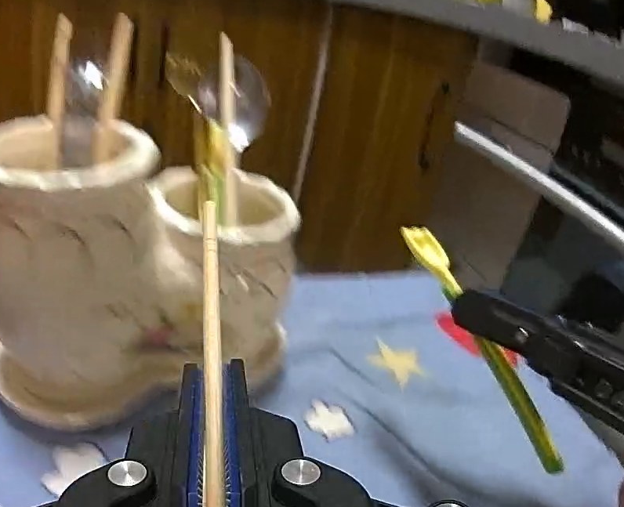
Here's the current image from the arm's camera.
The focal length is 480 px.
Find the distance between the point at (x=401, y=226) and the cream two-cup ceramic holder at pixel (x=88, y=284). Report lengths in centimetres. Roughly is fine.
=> ~72 cm
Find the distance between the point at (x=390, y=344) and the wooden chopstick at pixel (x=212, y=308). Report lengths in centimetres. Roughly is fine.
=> ~25 cm
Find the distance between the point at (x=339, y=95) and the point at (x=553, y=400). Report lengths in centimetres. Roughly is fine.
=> ~82 cm
